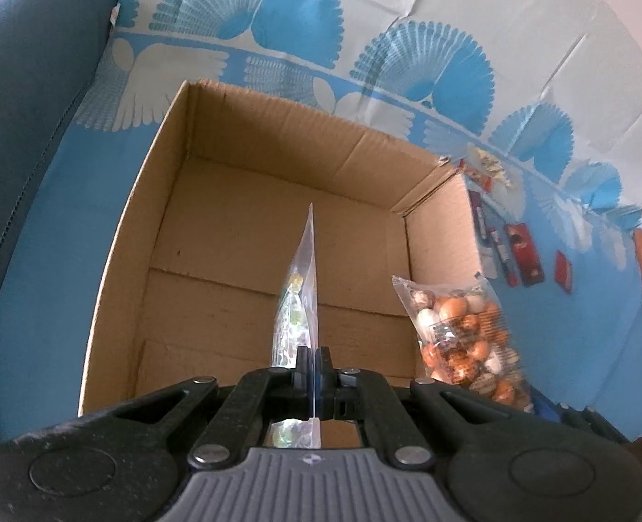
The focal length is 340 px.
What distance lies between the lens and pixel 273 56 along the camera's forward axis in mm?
423

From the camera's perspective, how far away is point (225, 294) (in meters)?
0.29

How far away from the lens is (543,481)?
0.04 metres

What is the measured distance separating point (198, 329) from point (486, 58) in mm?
583

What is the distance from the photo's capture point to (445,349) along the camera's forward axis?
0.18 metres

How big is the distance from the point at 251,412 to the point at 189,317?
0.726 ft

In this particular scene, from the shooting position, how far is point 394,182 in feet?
1.18

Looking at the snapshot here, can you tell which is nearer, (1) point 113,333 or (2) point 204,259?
(1) point 113,333

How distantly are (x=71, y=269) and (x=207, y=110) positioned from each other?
201 mm

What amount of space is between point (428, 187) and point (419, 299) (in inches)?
7.98

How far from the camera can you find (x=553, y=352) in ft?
1.54

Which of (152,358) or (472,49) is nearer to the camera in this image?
(152,358)

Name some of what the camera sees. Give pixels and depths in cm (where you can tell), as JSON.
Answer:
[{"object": "box", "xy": [148, 221], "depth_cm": 24.5}, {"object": "thin candy bag", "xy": [298, 294]}]

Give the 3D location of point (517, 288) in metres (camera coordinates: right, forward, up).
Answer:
(0.319, 0.489, -0.042)

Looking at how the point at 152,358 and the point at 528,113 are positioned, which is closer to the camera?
the point at 152,358

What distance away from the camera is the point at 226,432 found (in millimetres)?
64

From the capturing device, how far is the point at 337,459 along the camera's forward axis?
5.7 centimetres

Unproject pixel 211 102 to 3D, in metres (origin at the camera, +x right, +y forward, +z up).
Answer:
(-0.096, 0.271, 0.141)
